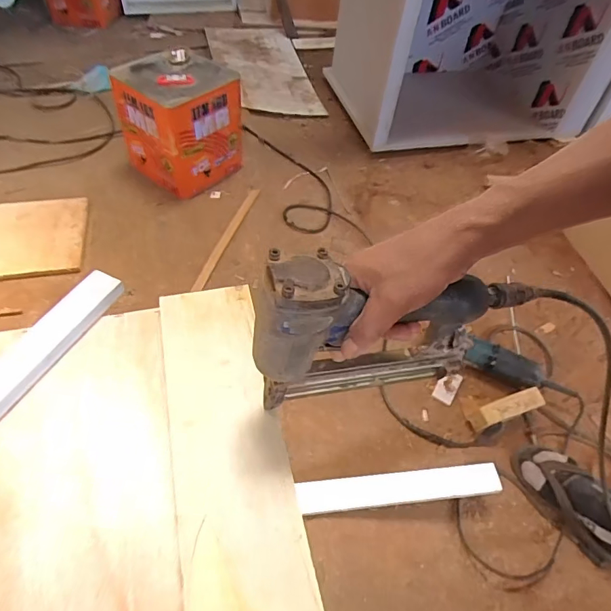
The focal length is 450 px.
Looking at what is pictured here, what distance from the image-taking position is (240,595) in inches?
13.10

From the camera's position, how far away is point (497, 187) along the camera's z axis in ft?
1.017

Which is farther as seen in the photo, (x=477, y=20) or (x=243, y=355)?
(x=477, y=20)

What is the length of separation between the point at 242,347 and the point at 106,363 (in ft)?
0.452

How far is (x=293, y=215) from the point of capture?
1.191 meters

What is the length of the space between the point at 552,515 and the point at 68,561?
0.791 m

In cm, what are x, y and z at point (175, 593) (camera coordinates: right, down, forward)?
(-9.9, 21.8, 34.1)

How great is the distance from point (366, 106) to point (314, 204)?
0.649 m

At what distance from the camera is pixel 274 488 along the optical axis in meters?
0.377

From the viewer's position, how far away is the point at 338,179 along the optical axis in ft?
4.380

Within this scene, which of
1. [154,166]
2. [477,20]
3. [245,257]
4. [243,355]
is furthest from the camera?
[477,20]

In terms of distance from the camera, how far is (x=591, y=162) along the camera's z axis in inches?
11.45

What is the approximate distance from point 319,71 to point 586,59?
877 millimetres

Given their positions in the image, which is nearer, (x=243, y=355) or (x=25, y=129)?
(x=243, y=355)

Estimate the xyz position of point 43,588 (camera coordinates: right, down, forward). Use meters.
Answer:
(-0.195, 0.211, 0.335)

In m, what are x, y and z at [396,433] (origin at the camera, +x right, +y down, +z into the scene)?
(0.175, 0.247, 0.865)

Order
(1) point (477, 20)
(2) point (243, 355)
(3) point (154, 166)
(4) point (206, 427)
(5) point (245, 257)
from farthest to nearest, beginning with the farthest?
(1) point (477, 20) → (3) point (154, 166) → (5) point (245, 257) → (2) point (243, 355) → (4) point (206, 427)

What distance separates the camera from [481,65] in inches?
71.25

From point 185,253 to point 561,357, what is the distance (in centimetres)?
89.9

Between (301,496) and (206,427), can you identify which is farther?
(301,496)

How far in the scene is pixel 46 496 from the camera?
37.6cm

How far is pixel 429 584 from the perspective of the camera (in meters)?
0.717

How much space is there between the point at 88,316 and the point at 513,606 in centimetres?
78.1
